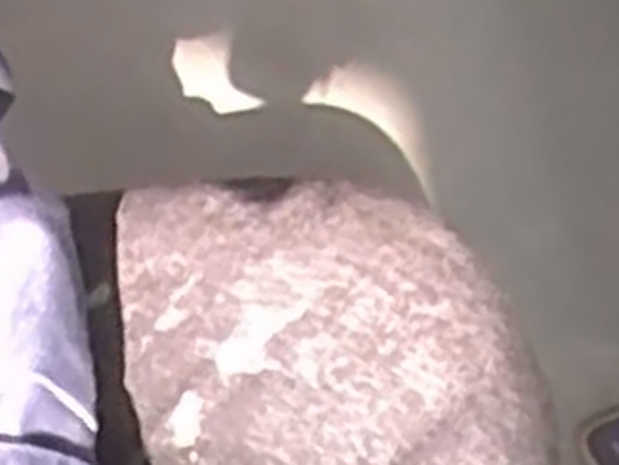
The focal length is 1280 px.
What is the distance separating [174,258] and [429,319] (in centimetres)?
6.1

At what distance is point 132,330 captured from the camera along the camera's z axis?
288 millimetres

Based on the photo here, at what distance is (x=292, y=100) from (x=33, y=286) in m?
0.46

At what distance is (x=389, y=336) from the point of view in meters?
0.27

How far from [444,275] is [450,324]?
12 mm

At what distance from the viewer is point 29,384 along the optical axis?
0.23m

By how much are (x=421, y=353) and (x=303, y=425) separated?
0.097ft

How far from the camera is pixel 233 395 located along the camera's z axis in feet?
0.89

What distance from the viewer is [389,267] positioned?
283 millimetres

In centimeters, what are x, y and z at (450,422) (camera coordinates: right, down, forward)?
(3.0, 4.1, 27.3)

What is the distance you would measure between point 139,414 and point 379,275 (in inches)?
2.32

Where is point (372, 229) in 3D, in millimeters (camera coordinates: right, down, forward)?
(14, -1, 291)

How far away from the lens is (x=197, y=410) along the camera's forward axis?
0.883 feet

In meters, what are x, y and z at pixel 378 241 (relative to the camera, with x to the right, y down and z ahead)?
(0.016, 0.002, 0.288)

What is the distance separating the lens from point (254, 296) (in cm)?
28.2

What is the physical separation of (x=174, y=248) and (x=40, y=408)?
0.08 m

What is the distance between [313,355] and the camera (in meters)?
0.27

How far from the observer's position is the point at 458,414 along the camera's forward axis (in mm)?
274
